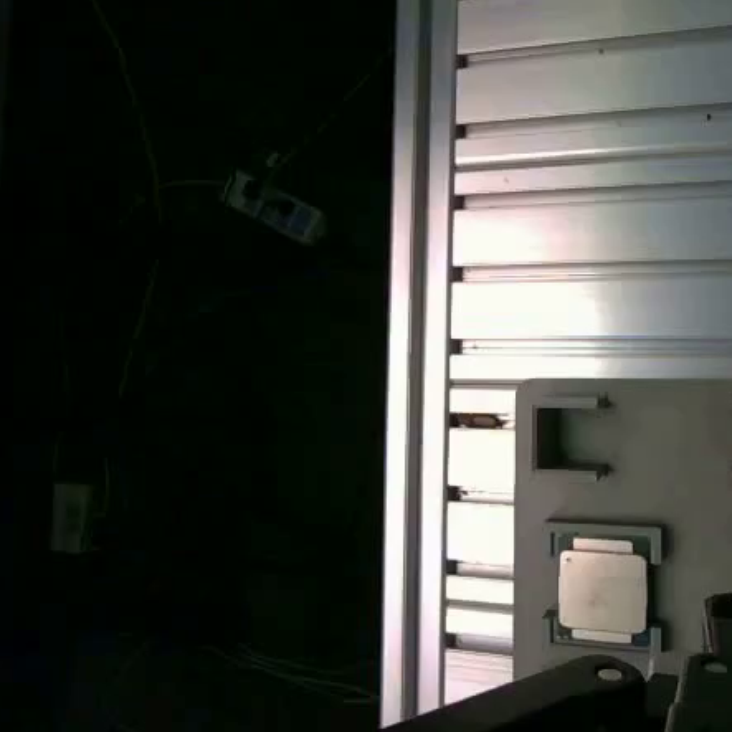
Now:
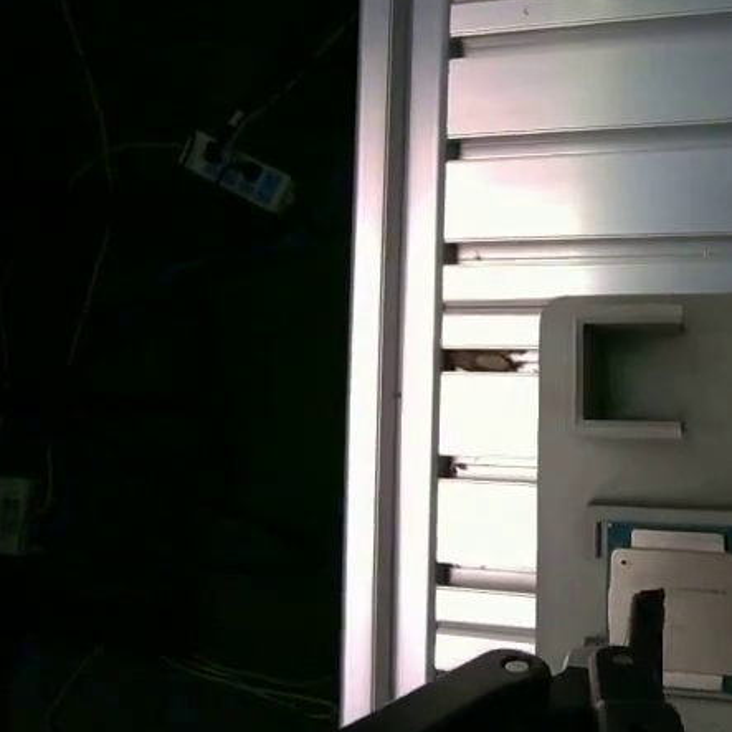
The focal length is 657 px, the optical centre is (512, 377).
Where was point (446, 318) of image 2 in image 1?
[453, 391]
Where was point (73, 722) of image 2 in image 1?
[129, 704]
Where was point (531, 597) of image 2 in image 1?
[510, 583]
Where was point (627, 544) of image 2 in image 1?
[570, 547]
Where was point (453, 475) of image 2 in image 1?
[458, 498]
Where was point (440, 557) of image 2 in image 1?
[449, 556]
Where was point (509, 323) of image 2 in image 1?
[496, 395]
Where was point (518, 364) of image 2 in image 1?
[503, 422]
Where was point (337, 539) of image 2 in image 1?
[365, 541]
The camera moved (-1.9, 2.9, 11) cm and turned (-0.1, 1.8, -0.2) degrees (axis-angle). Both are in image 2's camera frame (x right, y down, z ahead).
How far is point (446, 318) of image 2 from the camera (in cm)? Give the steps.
Same point in image 1: (453, 391)
Lens distortion: small
Without the rotation = (453, 391) rotated by (0.1, -1.8, 0.2) degrees = (432, 390)
Shift in y = 390 - 318 = 72 px
Pixels from centre = 390 - 377 = 13 px
Depth = (focal length · move down - pixels from centre · move ahead) / shift = (657 · 2.9 - 13 · 11) / 72 = (1905.3 - 143) / 72 = 1762.3 / 72 = 24.5 cm
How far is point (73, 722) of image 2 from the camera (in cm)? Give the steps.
Same point in image 1: (129, 704)
Lens distortion: small
Without the rotation = (129, 704) rotated by (0.1, -1.8, 0.2) degrees = (100, 707)
Shift in x = 100 - 73 = 27 px
Pixels from centre = 100 - 512 = -412 px
Depth = (focal length · move right - pixels from centre · move ahead) / shift = (657 · (-1.9) - (-412) · 11) / 27 = (-1248.3 - (-4532)) / 27 = 3283.7 / 27 = 121.6 cm
